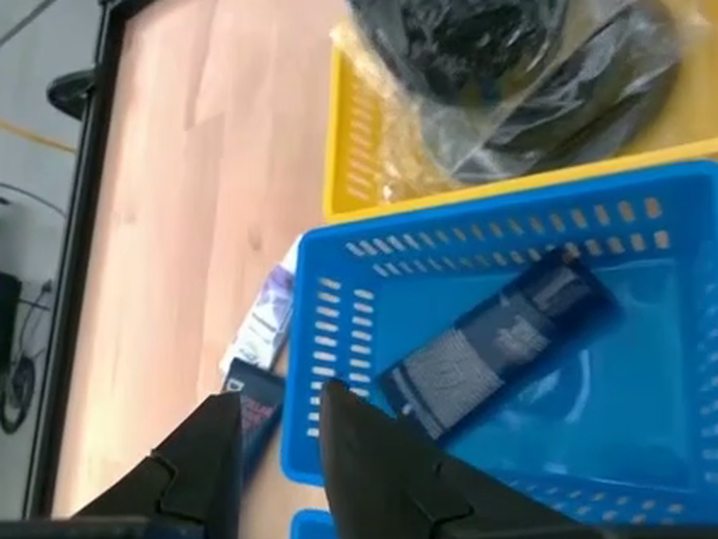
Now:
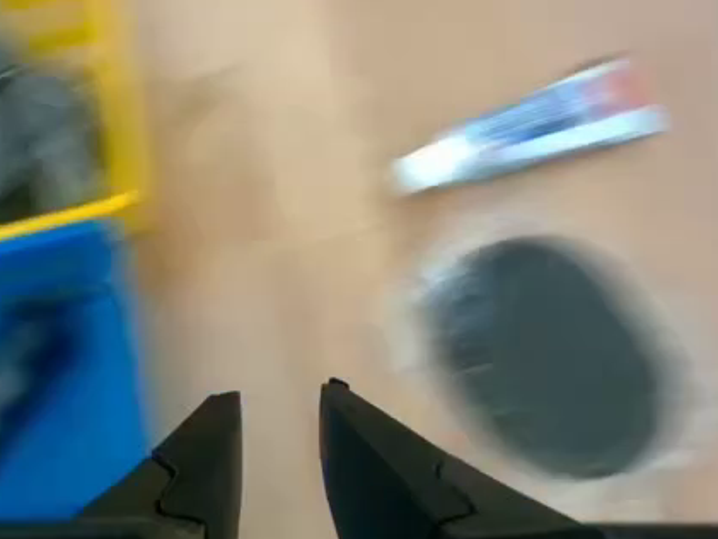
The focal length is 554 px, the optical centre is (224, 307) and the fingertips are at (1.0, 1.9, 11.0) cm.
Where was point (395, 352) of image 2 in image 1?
out of view
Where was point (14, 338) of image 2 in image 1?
[542, 289]
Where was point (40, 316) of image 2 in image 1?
[580, 269]
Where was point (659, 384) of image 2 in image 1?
out of view
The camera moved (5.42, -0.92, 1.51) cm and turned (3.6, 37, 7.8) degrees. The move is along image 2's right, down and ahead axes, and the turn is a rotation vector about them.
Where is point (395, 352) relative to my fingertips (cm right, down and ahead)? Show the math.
In image 1: out of view, so can't triangulate
Estimated depth ≈ 22.5 cm
Right of the camera = (x − centre x) × depth ÷ focal length = (395 − 224) × 22.5 ÷ 554 = 6.9 cm
Down from the camera = (y − centre y) × depth ÷ focal length = (352 − 307) × 22.5 ÷ 554 = 1.8 cm
From the fingertips = (right, down, depth) − fingertips = (6.9, 1.8, 22.5) − (1.0, 1.9, 11.0) = (5.9, -0.1, 11.5) cm
Between the fingers? no
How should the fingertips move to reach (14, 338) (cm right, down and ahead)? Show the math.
In image 1: (542, 289)
Lens distortion: small
Corrected for the turn = (542, 289) rotated by (-3.6, -37, -7.8) degrees = (153, 311)
Parallax in x = 153 − 14 = 139 px
Pixels from centre = 153 − 224 = -71 px
Depth = (focal length × move right − pixels from centre × move ahead) ÷ parallax = (554 × 5.42 − (-71) × 1.51) ÷ 139 = (3002.68 − (-107.21)) ÷ 139 = 3109.89 ÷ 139 = 22.4 cm
Right of the camera = (x − centre x) × depth ÷ focal length = (14 − 224) × 22.4 ÷ 554 = -8.5 cm
Down from the camera = (y − centre y) × depth ÷ focal length = (338 − 307) × 22.4 ÷ 554 = 1.3 cm
From the fingertips = (right, down, depth) − fingertips = (-8.5, 1.3, 22.4) − (1.0, 1.9, 11.0) = (-9.5, -0.6, 11.4) cm
Between the fingers? no
